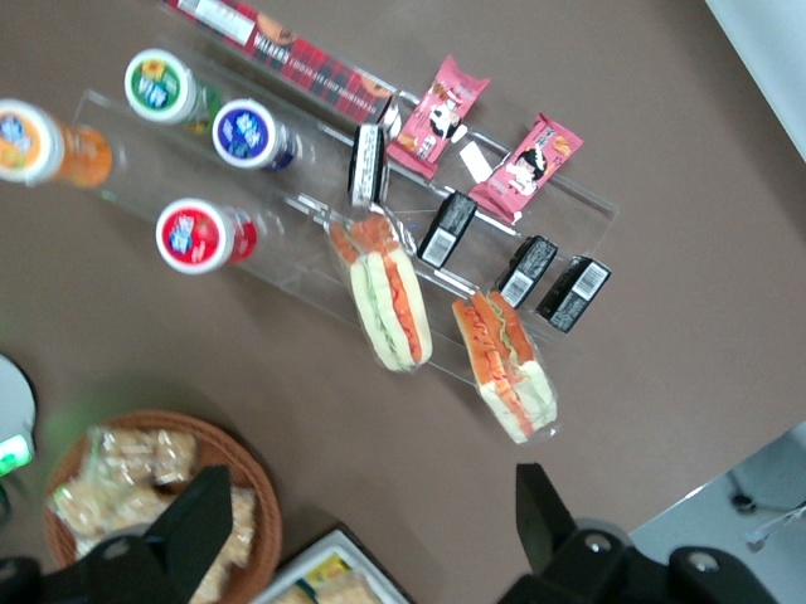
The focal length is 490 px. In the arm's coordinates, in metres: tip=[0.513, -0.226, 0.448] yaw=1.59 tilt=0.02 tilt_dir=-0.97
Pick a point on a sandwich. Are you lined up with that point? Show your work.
Sandwich: at (513, 384)
Where the gripper would land: (402, 326)
Error right in the image ≈ 0.082 m
Error up in the image ≈ -0.036 m
Image right, in the arm's axes = (cos(yaw), sin(yaw)) = (cos(1.59), sin(1.59)) = (-0.019, 1.000)
Image up, in the arm's axes = (-sin(yaw), cos(yaw)) = (-1.000, -0.019)
Move = error right × image right + error up × image up = 0.082 × (-0.019, 1.000) + (-0.036) × (-1.000, -0.019) = (0.034, 0.083) m
Goal = tip + move = (0.513, -0.226) + (0.034, 0.083) = (0.547, -0.143) m
Length of the move = √(0.034² + 0.083²) = 0.090 m
Lined up (within 0.02 m)? 0.090 ≥ 0.02, so no
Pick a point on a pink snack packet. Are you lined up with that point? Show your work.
Pink snack packet: at (441, 112)
Where the gripper would land: (402, 326)
Error right in the image ≈ 0.041 m
Error up in the image ≈ 0.201 m
Image right, in the arm's axes = (cos(yaw), sin(yaw)) = (cos(1.59), sin(1.59)) = (-0.019, 1.000)
Image up, in the arm's axes = (-sin(yaw), cos(yaw)) = (-1.000, -0.019)
Move = error right × image right + error up × image up = 0.041 × (-0.019, 1.000) + 0.201 × (-1.000, -0.019) = (-0.202, 0.037) m
Goal = tip + move = (0.513, -0.226) + (-0.202, 0.037) = (0.311, -0.189) m
Length of the move = √((-0.202)² + 0.037²) = 0.205 m
Lined up (within 0.02 m)? 0.205 ≥ 0.02, so no
